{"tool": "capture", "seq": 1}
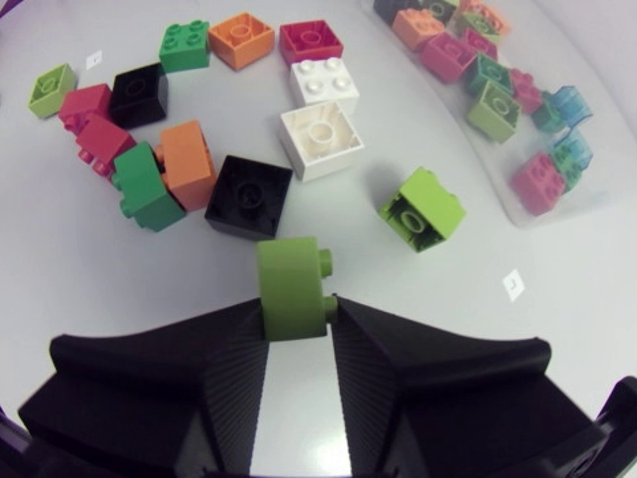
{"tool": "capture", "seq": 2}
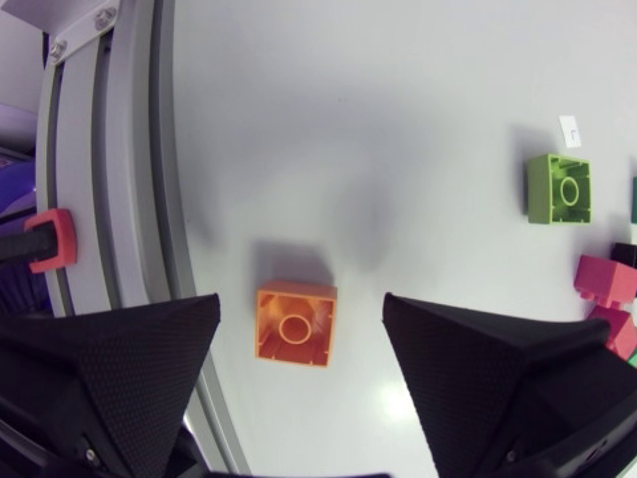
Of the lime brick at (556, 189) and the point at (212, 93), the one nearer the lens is the lime brick at (556, 189).
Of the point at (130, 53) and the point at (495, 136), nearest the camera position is the point at (130, 53).
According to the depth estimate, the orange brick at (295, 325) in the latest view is 124 mm from the camera.
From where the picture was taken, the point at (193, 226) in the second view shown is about 141 mm away.
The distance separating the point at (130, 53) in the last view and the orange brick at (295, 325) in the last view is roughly 142 mm.
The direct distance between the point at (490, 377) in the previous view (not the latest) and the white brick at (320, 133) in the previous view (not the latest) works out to 133 mm.
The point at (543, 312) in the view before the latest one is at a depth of 157 mm.
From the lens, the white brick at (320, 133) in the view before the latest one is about 146 mm away.
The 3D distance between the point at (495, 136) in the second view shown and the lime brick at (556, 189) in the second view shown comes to 40 mm.
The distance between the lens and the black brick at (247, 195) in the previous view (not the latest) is 135 mm.
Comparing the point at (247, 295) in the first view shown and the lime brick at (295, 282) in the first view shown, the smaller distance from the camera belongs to the lime brick at (295, 282) in the first view shown.
